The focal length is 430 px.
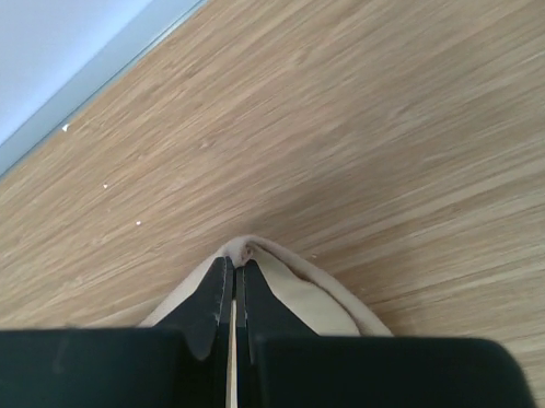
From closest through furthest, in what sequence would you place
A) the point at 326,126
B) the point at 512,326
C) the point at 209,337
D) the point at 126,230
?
the point at 209,337
the point at 512,326
the point at 326,126
the point at 126,230

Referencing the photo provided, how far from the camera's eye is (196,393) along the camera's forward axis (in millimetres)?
48

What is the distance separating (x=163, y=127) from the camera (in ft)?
0.795

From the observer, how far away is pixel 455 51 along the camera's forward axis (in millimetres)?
171

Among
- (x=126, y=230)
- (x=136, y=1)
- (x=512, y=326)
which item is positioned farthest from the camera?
(x=126, y=230)

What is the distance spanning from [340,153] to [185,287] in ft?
0.368

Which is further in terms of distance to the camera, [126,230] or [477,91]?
[126,230]

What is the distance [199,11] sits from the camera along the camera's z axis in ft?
0.743

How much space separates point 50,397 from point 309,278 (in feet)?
0.567

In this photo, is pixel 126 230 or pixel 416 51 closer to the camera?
pixel 416 51

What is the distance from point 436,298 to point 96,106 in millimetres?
224

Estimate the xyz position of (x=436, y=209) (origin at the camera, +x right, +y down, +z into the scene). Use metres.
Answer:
(0.066, 0.002, 0.177)

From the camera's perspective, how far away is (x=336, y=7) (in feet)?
0.630

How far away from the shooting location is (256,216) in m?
0.216

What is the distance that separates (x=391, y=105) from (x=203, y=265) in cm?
12.3

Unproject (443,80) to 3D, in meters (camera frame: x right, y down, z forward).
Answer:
(0.067, -0.048, 0.173)

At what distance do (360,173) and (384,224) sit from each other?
25mm

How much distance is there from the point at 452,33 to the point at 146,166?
0.170 meters

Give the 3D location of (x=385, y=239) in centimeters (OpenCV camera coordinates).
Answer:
(4.8, 1.5, 18.7)

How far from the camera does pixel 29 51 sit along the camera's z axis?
25.0 centimetres

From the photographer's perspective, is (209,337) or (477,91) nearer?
(209,337)

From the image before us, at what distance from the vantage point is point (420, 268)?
0.592ft

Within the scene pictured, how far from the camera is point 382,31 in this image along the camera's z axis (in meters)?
0.183
